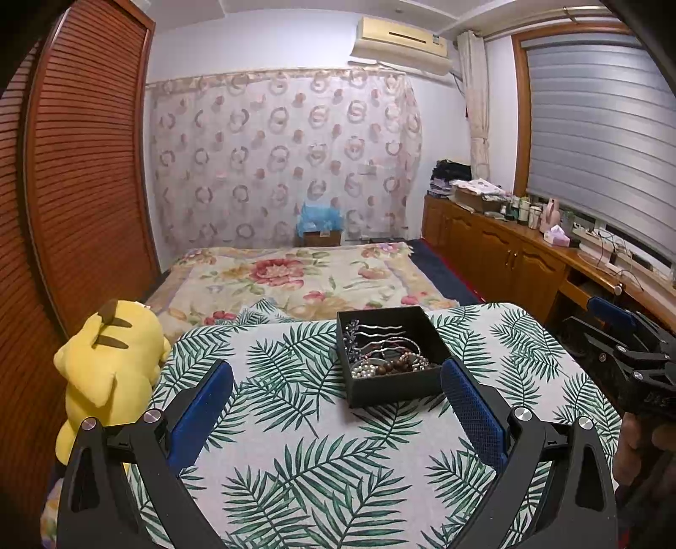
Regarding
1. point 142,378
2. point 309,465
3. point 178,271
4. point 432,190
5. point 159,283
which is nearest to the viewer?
point 309,465

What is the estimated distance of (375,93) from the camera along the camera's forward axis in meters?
1.699

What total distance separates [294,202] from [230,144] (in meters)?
0.735

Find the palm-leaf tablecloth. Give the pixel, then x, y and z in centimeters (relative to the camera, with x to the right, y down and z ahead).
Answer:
[296, 456], at (-4.3, 17.5, 22.6)

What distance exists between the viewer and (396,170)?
6.687 ft

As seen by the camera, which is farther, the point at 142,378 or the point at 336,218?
the point at 336,218

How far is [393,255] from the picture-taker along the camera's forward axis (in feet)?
4.711

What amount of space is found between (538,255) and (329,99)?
6.101ft

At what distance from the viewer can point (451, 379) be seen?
9.9cm

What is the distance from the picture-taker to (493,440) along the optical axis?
0.061 metres

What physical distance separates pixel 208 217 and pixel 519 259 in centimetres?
228.0

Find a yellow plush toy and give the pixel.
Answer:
(106, 372)

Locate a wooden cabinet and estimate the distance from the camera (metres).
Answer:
(507, 254), 1.345 metres

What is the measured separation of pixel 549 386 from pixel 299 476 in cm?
37.3

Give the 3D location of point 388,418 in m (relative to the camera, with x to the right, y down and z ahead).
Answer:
(0.059, 0.152, 0.270)

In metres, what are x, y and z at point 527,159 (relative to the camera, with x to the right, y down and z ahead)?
(1.455, -0.985, 1.419)

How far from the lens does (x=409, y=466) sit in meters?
0.215

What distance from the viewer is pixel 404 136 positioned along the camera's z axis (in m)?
1.911

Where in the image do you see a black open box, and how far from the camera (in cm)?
[395,391], 27.5 cm

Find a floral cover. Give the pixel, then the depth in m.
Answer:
[296,275], 1.214 m

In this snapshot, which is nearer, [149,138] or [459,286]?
[459,286]

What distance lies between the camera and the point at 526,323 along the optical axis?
1.379ft
